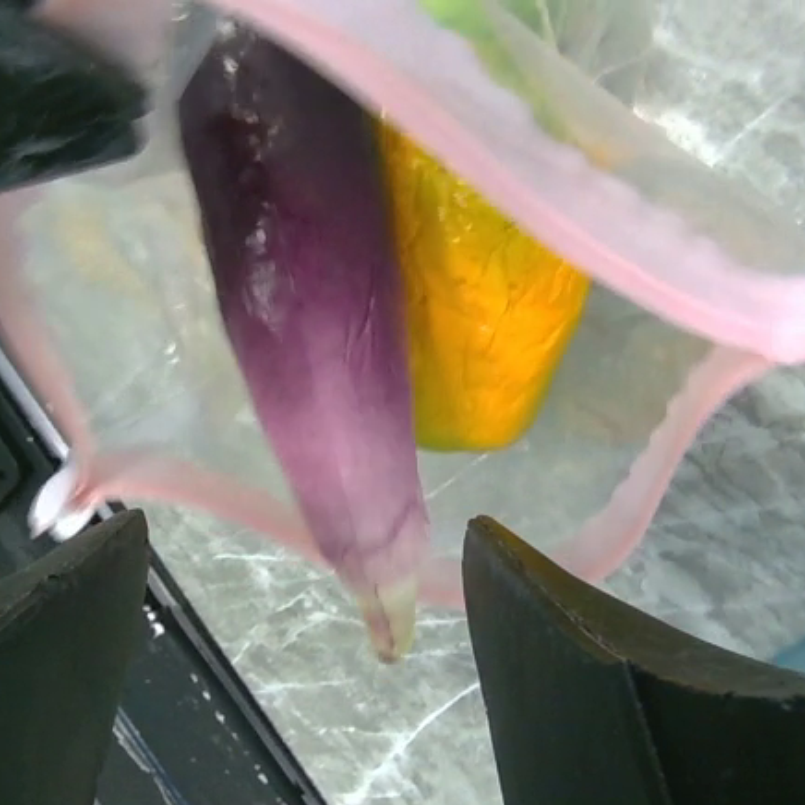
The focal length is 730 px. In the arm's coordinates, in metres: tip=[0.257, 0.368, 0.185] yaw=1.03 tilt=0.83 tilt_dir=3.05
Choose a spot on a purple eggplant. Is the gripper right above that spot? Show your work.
Purple eggplant: at (281, 148)
Spot straight below the gripper: (338, 509)
Offset right in the picture: about -0.006 m
Offset up in the picture: about 0.077 m
Picture right, in the arm's axes = (cos(yaw), sin(yaw)) = (cos(1.03), sin(1.03)) = (0.515, 0.857)
Picture up, in the arm's axes = (-sin(yaw), cos(yaw)) = (-0.857, 0.515)
Move = offset right * picture right + offset up * picture up = -0.006 * (0.515, 0.857) + 0.077 * (-0.857, 0.515) = (-0.069, 0.035) m
Target = tip + move = (0.257, 0.368) + (-0.069, 0.035) = (0.188, 0.403) m
Distance to move = sqrt((-0.069)^2 + 0.035^2) = 0.077 m
Lined up (within 0.02 m)? 0.077 >= 0.02, so no
